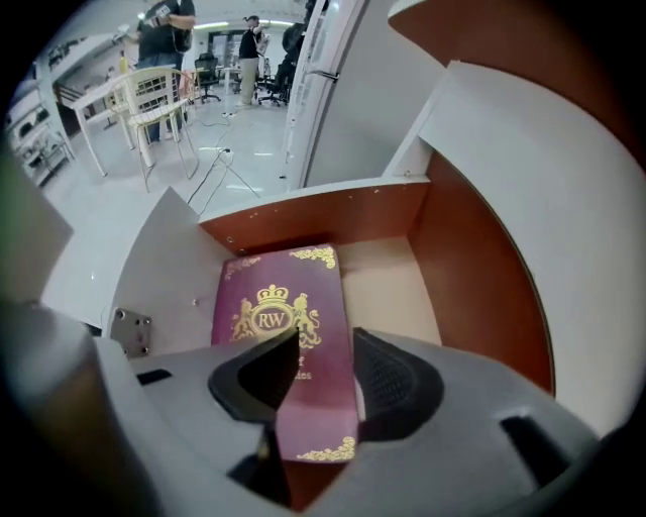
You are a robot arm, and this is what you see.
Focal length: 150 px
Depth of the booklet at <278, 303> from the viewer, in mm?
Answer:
150 millimetres.
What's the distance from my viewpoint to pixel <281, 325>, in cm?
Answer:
Roughly 14.0 centimetres.
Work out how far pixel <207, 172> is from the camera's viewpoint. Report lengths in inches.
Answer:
33.7 inches or so.
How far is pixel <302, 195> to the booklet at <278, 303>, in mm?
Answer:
I'd say 112 millimetres.
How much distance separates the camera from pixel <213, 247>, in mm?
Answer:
Somewhere near 168 millimetres.
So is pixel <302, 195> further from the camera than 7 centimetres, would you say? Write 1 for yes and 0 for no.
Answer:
1
